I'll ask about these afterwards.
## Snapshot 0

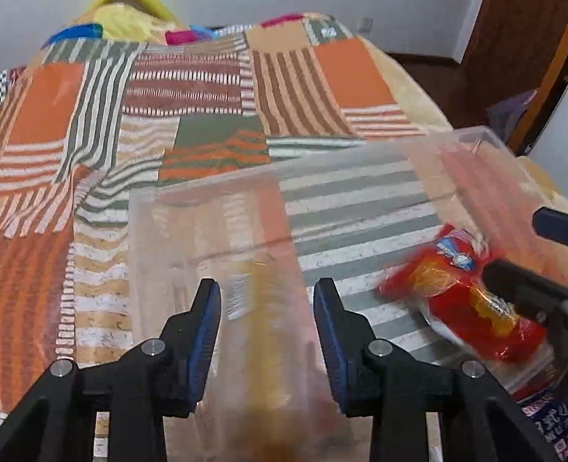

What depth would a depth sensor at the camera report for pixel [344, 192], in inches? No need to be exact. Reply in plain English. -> Its depth is about 10in.
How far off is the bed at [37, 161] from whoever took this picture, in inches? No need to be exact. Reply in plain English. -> 14in or so.
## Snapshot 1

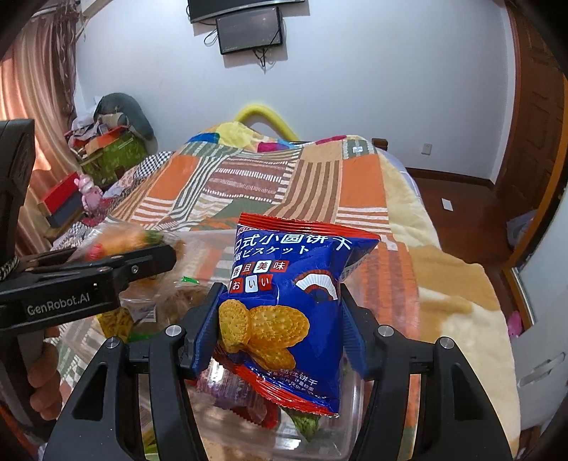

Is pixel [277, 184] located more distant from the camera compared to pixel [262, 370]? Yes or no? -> Yes.
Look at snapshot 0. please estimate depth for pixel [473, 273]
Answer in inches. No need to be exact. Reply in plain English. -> 6in, roughly.
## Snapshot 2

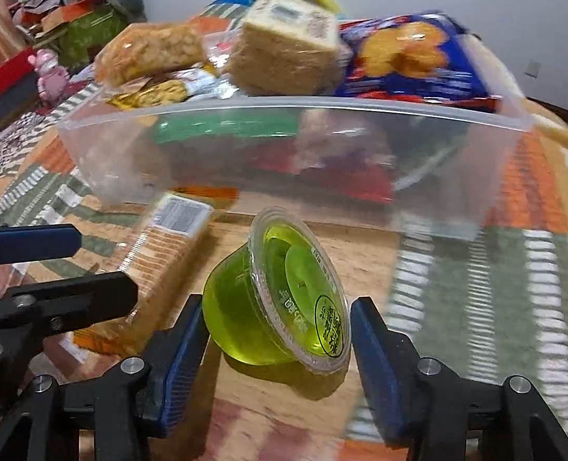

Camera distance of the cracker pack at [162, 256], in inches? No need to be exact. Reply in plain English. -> It's about 5in away.
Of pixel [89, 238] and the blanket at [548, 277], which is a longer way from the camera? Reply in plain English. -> That would be pixel [89, 238].
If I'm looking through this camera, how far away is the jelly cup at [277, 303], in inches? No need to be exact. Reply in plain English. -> Somewhere near 3in.
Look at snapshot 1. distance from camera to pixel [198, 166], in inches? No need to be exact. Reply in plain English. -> 24in.
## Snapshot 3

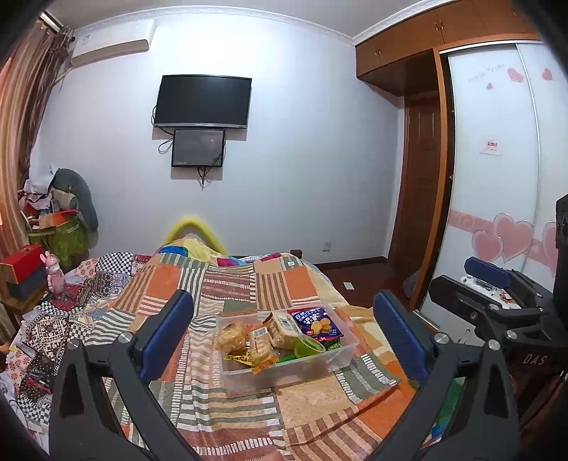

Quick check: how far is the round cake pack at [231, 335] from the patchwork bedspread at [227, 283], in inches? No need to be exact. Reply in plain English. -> Around 18in.
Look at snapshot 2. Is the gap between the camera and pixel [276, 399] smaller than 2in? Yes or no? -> No.
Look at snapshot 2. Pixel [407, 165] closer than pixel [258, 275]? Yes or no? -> No.
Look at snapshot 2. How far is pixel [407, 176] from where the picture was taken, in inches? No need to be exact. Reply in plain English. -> Estimated at 5in.
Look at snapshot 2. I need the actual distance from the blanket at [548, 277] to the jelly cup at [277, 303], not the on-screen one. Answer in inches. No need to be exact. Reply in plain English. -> Roughly 5in in a straight line.
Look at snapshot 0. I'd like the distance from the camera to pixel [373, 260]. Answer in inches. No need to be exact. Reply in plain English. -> Depth: 9in.
